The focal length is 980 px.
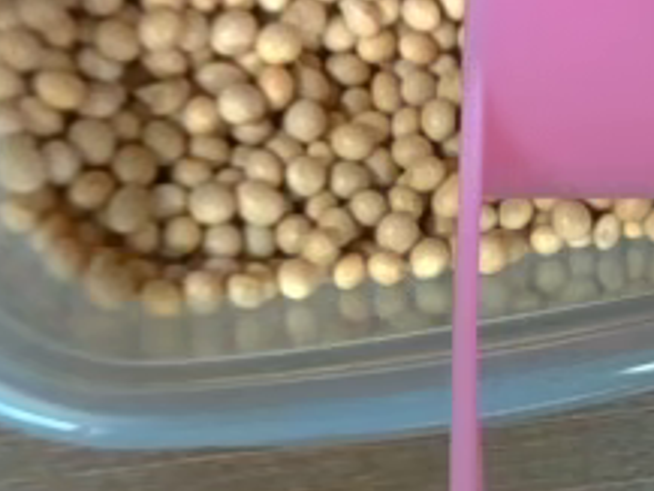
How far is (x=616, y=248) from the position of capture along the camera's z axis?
5.99 inches

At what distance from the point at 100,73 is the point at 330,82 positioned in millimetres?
36

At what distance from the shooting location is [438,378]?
0.416 feet

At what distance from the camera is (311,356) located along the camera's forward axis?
0.135m

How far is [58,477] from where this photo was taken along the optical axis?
201mm

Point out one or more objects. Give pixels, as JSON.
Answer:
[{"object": "clear container", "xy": [266, 359]}]

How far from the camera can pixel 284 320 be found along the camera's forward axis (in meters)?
0.147

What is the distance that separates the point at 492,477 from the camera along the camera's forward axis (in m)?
0.202

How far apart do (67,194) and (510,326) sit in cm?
7.0

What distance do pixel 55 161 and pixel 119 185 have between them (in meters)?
0.010

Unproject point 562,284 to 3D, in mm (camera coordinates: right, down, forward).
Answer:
(35, 6, 141)

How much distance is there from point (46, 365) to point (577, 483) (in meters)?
0.121

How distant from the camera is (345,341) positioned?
5.43 inches

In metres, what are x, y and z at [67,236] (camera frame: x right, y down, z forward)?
(-0.037, -0.001, 0.151)

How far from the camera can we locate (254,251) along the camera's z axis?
161mm
